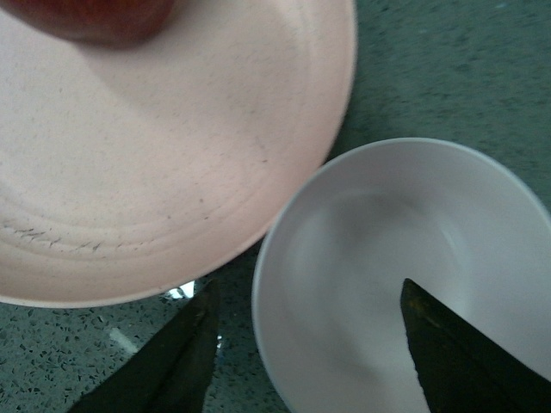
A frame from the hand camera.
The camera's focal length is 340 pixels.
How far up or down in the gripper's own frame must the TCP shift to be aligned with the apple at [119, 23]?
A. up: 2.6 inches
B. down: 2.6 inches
A
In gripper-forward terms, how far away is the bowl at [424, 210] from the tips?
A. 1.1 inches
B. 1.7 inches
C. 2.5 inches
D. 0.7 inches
C
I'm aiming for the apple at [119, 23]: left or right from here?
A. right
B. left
B
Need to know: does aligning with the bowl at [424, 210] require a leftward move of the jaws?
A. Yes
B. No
B
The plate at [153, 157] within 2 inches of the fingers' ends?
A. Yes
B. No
B
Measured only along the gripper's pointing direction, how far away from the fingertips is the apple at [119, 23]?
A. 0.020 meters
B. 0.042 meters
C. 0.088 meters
C
